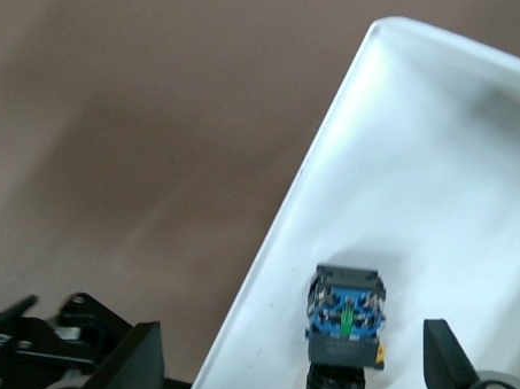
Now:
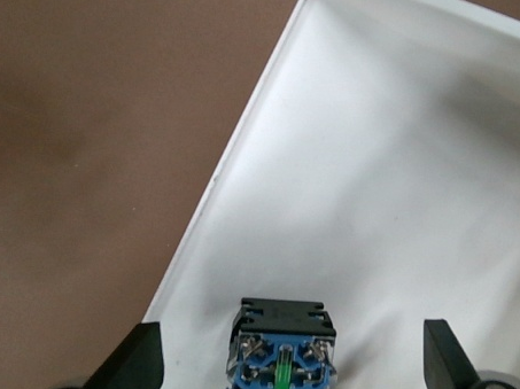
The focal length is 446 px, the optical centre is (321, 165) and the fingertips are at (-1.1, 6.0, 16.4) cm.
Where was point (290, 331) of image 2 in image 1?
[352, 287]
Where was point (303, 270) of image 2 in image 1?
[363, 243]
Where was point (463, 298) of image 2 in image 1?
[492, 269]
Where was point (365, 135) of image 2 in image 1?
[416, 142]
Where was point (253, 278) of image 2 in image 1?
[325, 248]
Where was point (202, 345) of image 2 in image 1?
[289, 294]
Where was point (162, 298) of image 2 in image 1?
[264, 261]
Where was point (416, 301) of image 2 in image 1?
[452, 269]
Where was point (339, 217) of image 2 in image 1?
[392, 203]
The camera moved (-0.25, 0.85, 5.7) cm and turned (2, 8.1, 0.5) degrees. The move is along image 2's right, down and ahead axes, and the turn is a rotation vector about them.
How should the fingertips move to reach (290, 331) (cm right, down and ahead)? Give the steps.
Match in image 1: (352, 287)
Lens distortion: small
Without the rotation = (352, 287) rotated by (-2, -8.1, -0.5) degrees = (290, 304)
Disparity in y = 304 - 331 = -27 px
Pixels from centre = 304 - 165 = 139 px
Depth = (focal length * move down - pixels from centre * move ahead) / disparity = (446 * 0.85 - 139 * 5.7) / (-27) = (379.1 - 792.3) / (-27) = -413.2 / (-27) = 15.3 cm
Right of the camera = (x - centre x) * depth / focal length = (290 - 321) * 15.3 / 446 = -1.1 cm
Down from the camera = (y - centre y) * depth / focal length = (331 - 165) * 15.3 / 446 = 5.7 cm
From the fingertips = (right, down, depth) - fingertips = (-1.1, 5.7, 15.3) - (-1.1, 6.0, 16.4) = (0.0, -0.3, -1.1) cm
Would the fingertips close on that exact spot? yes
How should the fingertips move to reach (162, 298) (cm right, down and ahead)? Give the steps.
Match in image 1: (264, 261)
Lens distortion: small
Without the rotation = (264, 261) rotated by (-2, -8.1, -0.5) degrees = (198, 281)
Disparity in x = 198 - 162 = 36 px
Pixels from centre = 198 - 321 = -123 px
Depth = (focal length * move right - pixels from centre * move ahead) / disparity = (446 * (-0.25) - (-123) * 5.7) / 36 = (-111.5 - (-701.1)) / 36 = 589.6 / 36 = 16.4 cm
Right of the camera = (x - centre x) * depth / focal length = (162 - 321) * 16.4 / 446 = -5.8 cm
Down from the camera = (y - centre y) * depth / focal length = (298 - 165) * 16.4 / 446 = 4.9 cm
From the fingertips = (right, down, depth) - fingertips = (-5.8, 4.9, 16.4) - (-1.1, 6.0, 16.4) = (-4.7, -1.1, 0.0) cm
Would the fingertips close on that exact spot? maybe
